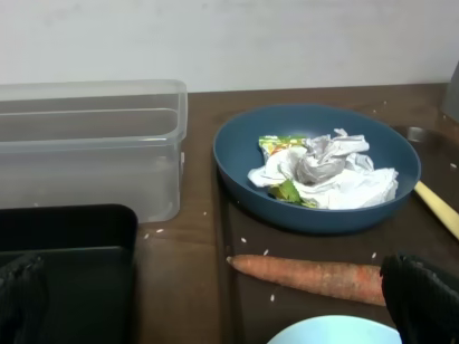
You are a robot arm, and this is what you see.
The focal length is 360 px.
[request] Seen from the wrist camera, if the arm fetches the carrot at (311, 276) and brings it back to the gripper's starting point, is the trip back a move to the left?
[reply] yes
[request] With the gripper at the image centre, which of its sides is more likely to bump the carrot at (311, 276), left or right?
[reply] right
